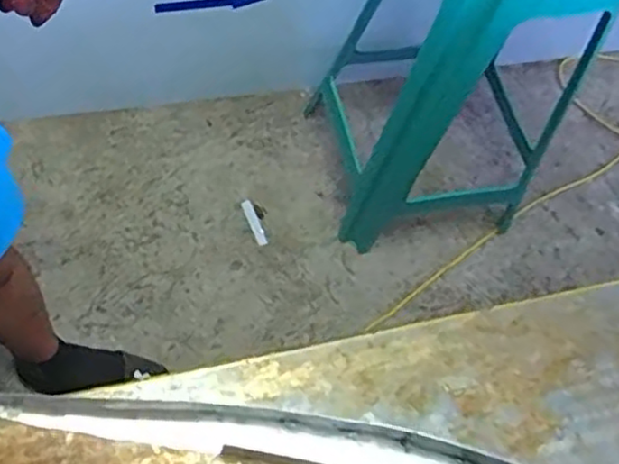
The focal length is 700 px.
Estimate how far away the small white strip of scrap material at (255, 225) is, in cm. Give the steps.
Endpoints: (244, 199), (265, 245)
Physical size ≈ 10.2 cm
Apparent size = √((265 − 244)² + (245 − 199)²) = 51 px
Distance = focal length × physical size / apparent size = 700 × 10.2 / 51 = 140.0 cm
